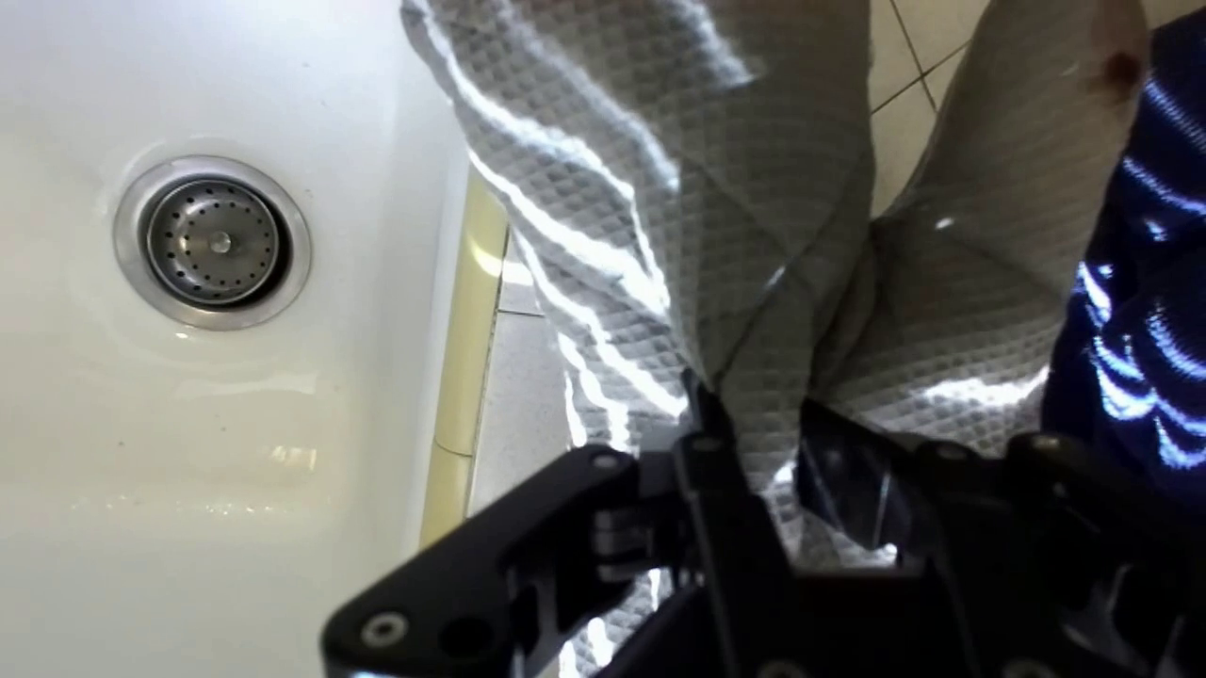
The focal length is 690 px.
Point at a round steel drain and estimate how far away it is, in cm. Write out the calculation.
Pixel: (211, 238)
Opposite edges: (212, 157), (212, 329)
Apparent size = 329 - 157 = 172 px
Actual size: about 11.2 cm
Depth = focal length * actual size / apparent size = 690 * 11.2 / 172 = 44.9 cm
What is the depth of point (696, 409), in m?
0.142
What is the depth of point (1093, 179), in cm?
15.0
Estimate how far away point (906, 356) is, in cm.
15.6
